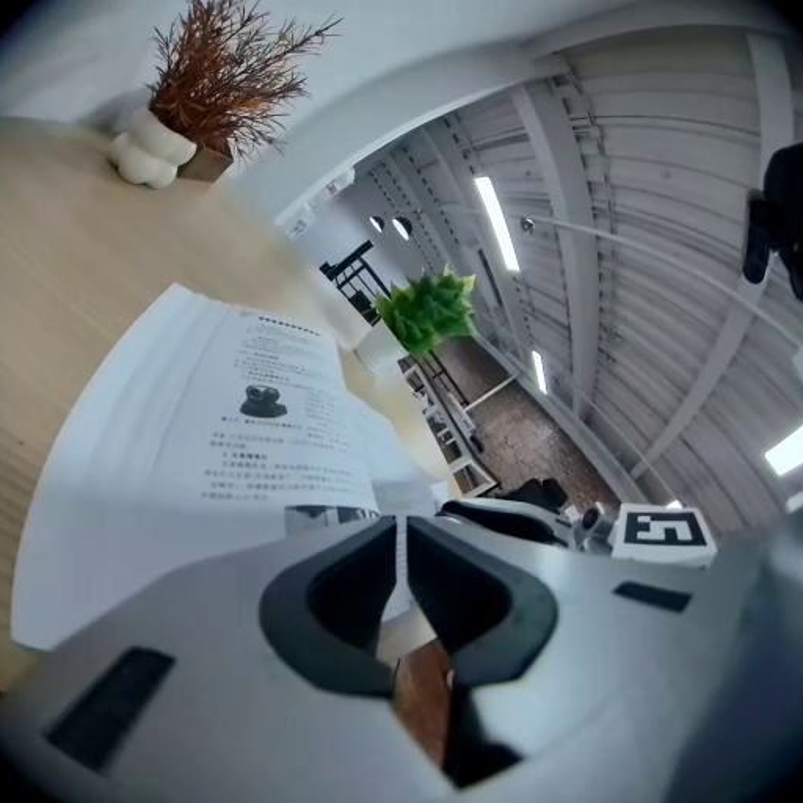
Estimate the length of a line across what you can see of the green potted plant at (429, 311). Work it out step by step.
Physical size ≈ 24.3 cm
Edges: (364, 337), (468, 297)
Apparent size = √((468 − 364)² + (337 − 297)²) = 111 px
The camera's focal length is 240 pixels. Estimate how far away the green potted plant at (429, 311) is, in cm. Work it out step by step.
Distance from the camera = focal length × physical size / apparent size = 240 × 24.3 / 111 = 52.5 cm
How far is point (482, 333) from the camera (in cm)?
475.1
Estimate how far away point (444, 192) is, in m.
3.34
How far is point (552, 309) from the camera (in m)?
3.15
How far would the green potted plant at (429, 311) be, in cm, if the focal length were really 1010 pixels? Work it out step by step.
Distance from the camera = focal length × physical size / apparent size = 1010 × 24.3 / 111 = 221.1 cm
